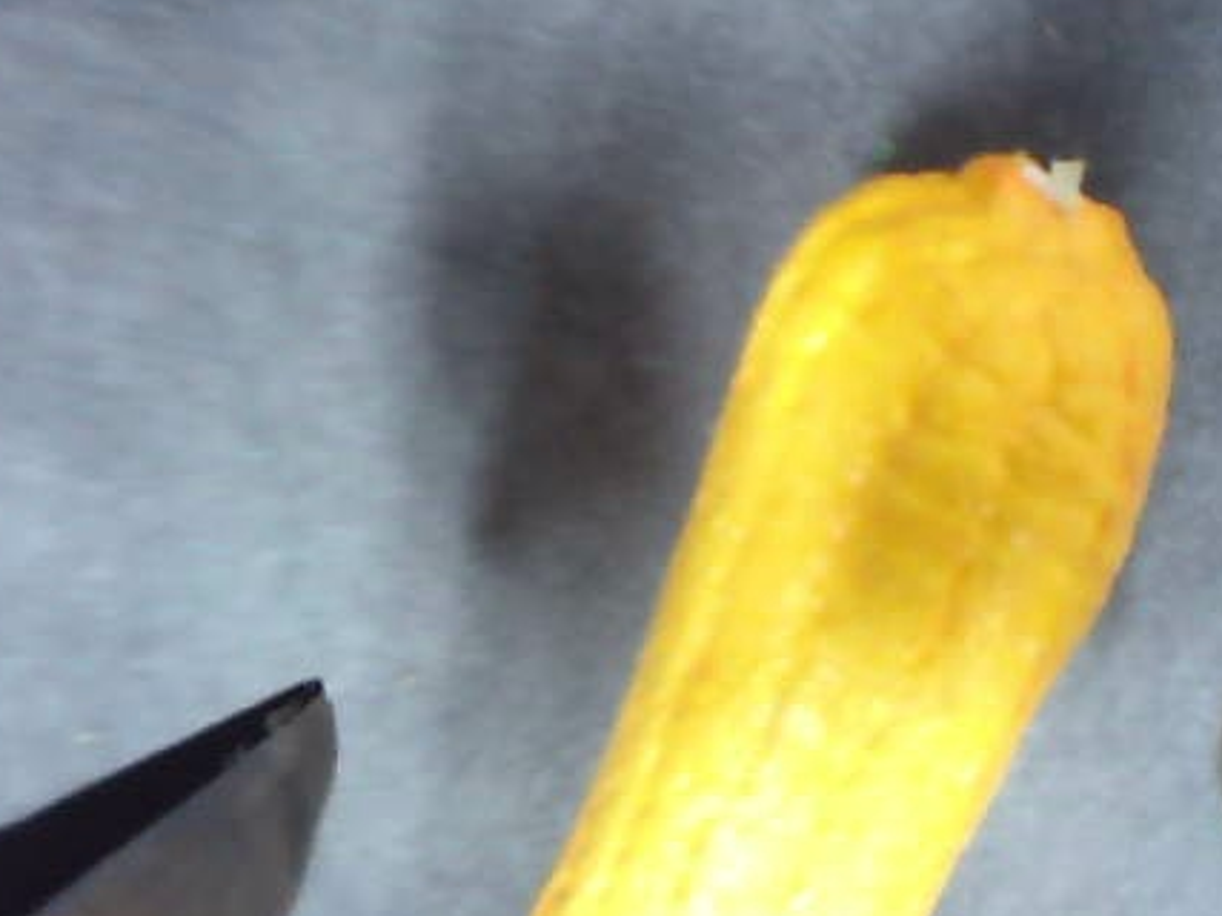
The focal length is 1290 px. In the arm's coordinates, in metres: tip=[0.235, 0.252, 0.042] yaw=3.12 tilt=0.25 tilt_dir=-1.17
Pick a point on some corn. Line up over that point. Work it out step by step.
Corn: pixel (839, 734)
Going straight down, the gripper lands at: (814, 781)
Offset right in the image ≈ 0.003 m
Offset up in the image ≈ 0.007 m
Image right, in the arm's axes = (cos(yaw), sin(yaw)) = (cos(3.12), sin(3.12)) = (-1.000, 0.022)
Image up, in the arm's axes = (-sin(yaw), cos(yaw)) = (-0.022, -1.000)
Move = offset right * image right + offset up * image up = 0.003 * (-1.000, 0.022) + 0.007 * (-0.022, -1.000) = (-0.003, -0.007) m
Target = tip + move = (0.235, 0.252) + (-0.003, -0.007) = (0.232, 0.245) m
Distance to move = sqrt((-0.003)^2 + (-0.007)^2) = 0.008 m
Already lined up (within 0.02 m)? 0.008 < 0.02, so yes
